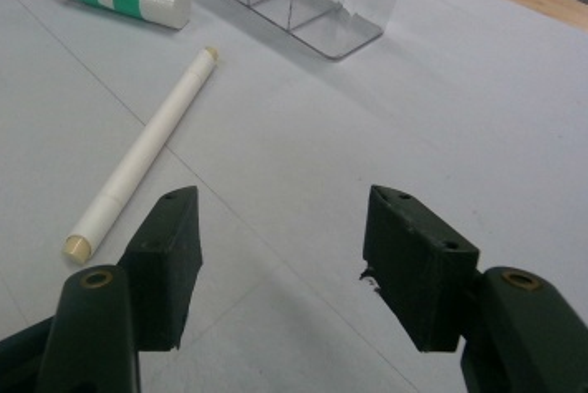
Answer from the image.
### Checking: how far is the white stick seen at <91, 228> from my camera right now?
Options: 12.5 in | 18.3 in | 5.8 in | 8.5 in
5.8 in

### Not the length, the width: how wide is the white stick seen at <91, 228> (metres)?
0.013 m.

